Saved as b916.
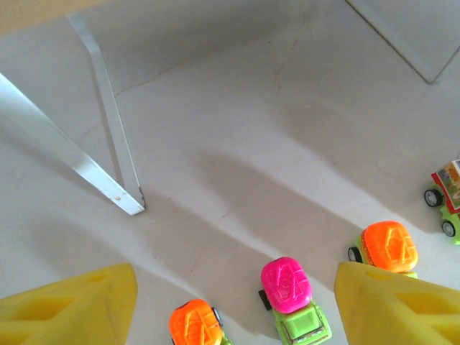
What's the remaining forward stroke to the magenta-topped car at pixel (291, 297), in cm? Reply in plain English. Around 4.0 cm to go.
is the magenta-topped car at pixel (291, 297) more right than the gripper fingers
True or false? true
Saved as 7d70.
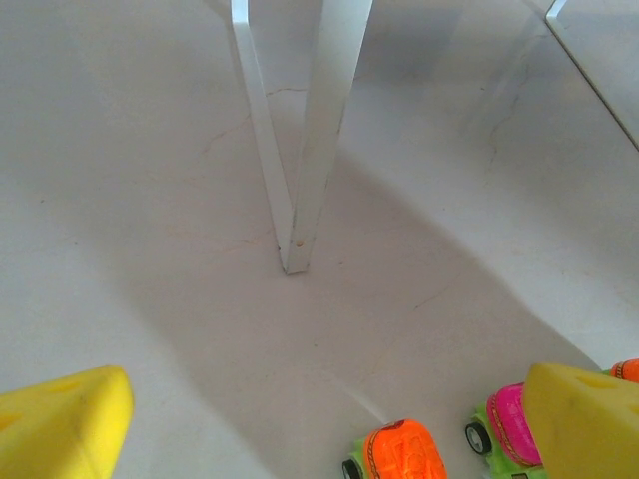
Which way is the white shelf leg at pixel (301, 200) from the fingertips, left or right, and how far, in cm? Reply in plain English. 0.9 cm to the left, roughly.
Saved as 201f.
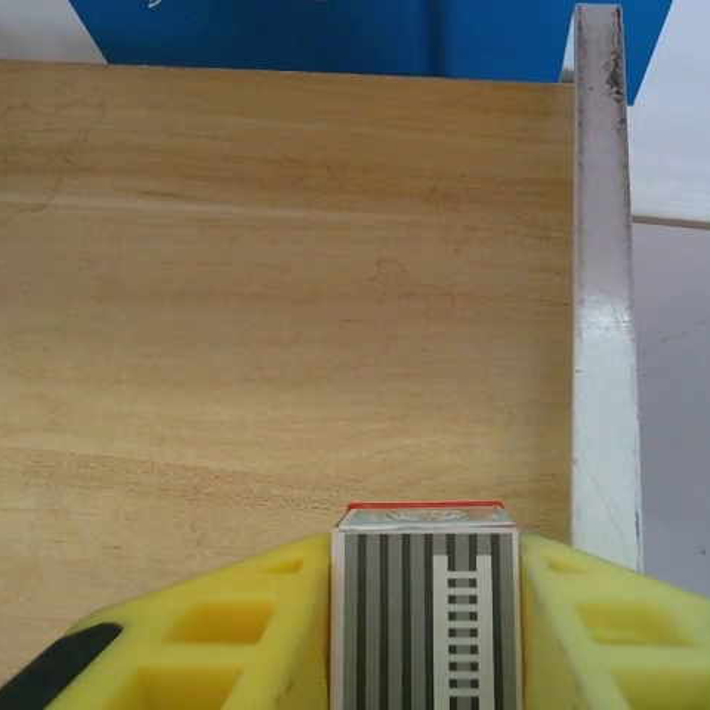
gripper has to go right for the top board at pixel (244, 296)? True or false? false
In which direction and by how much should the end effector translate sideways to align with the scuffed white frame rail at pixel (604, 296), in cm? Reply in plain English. Roughly 3.5 cm to the right.
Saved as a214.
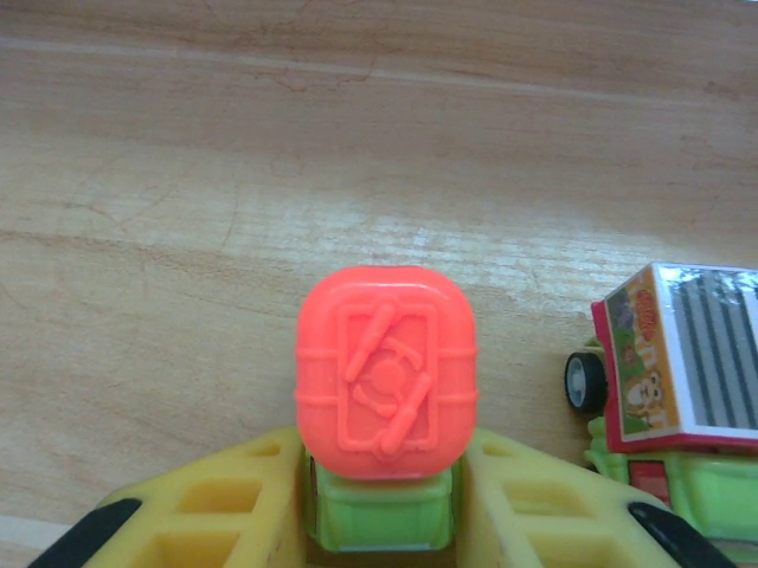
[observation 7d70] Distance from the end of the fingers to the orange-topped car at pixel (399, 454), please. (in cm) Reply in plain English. I estimate 6.7 cm.
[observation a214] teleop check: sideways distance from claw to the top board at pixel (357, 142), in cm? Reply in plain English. Looks like 0.8 cm to the left.
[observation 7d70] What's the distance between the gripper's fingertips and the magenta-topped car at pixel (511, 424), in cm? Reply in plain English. 10.4 cm in a straight line.
